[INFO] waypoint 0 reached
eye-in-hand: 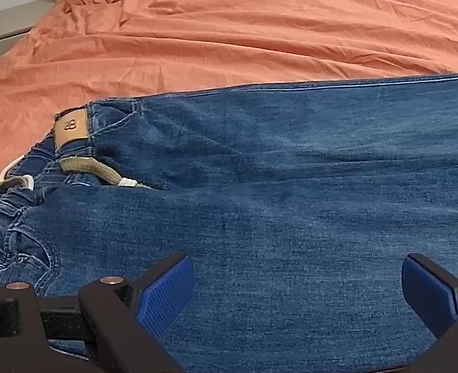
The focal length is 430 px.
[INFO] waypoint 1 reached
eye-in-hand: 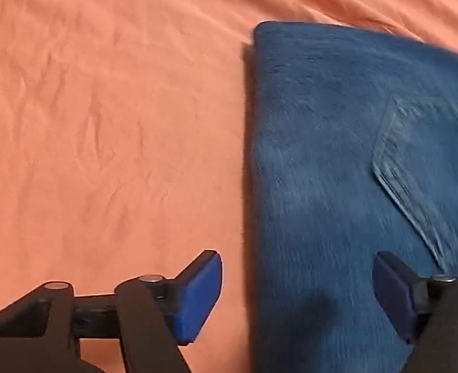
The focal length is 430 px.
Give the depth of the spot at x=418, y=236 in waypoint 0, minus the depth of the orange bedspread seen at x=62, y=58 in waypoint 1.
8.1 cm.
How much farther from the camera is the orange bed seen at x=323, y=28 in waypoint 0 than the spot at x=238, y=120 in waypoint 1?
43.1 cm.
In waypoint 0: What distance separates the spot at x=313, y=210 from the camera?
36.0 cm.
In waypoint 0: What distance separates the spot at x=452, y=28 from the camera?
64.5 cm.
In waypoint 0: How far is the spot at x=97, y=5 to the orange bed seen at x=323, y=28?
62.0 cm.
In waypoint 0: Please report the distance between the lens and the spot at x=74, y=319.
9.6 cm.
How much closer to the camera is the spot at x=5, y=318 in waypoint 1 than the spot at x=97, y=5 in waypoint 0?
91.4 cm.
